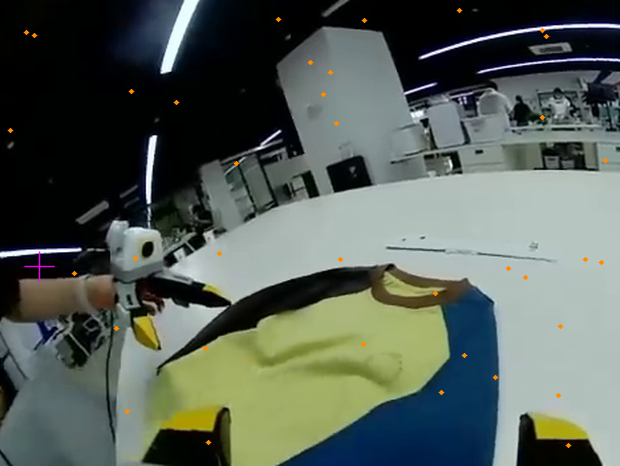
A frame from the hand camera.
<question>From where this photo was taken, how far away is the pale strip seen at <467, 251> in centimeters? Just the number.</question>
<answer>35.3</answer>
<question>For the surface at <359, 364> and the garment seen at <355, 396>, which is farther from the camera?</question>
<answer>surface at <359, 364></answer>
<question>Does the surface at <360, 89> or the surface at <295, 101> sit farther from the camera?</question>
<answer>surface at <295, 101></answer>
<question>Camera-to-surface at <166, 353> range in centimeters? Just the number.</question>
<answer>44.2</answer>
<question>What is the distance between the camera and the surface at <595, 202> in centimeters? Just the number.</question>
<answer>32.9</answer>
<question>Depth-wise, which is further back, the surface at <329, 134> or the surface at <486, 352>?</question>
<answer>surface at <329, 134></answer>
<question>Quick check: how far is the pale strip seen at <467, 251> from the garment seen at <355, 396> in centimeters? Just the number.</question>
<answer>27.0</answer>
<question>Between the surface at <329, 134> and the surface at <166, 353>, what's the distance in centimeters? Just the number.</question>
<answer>299.5</answer>
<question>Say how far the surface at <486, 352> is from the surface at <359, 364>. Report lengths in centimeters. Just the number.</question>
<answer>11.3</answer>
